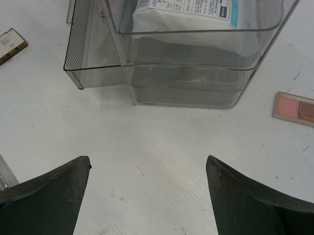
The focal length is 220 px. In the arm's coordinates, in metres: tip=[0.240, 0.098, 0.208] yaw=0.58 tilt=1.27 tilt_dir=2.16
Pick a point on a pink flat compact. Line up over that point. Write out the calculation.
Pink flat compact: pixel (305, 110)
Where the gripper would land: (157, 197)
Gap right in the picture ~ 0.242 m
Gap up in the picture ~ 0.137 m
Picture right, in the arm's axes = (cos(yaw), sin(yaw)) = (cos(0.58), sin(0.58)) = (0.836, 0.548)
Picture up, in the arm's axes = (-sin(yaw), cos(yaw)) = (-0.548, 0.836)
Move = gap right * picture right + gap up * picture up = 0.242 * (0.836, 0.548) + 0.137 * (-0.548, 0.836) = (0.127, 0.247) m
Target = tip + move = (0.240, 0.098) + (0.127, 0.247) = (0.367, 0.345) m
Distance to move = sqrt(0.127**2 + 0.247**2) = 0.278 m
Lined up before moving (within 0.02 m)? 0.278 >= 0.02, so no
